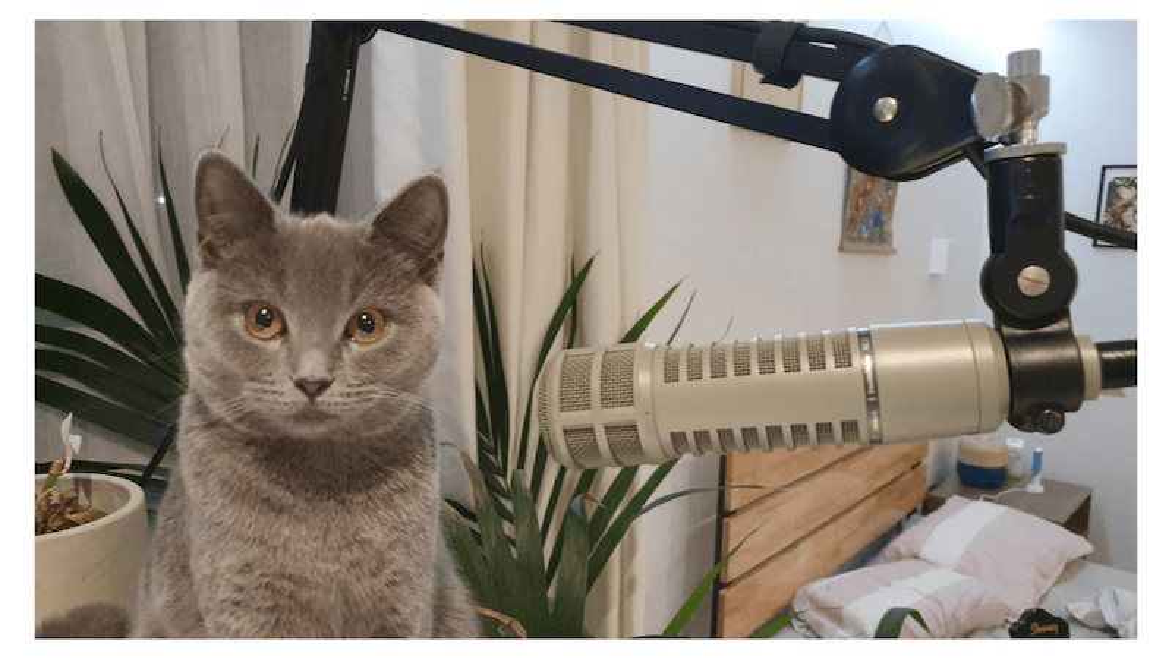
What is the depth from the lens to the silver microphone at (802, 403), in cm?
31.1
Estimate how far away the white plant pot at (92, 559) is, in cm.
47.4
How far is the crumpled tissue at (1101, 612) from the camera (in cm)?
178.8
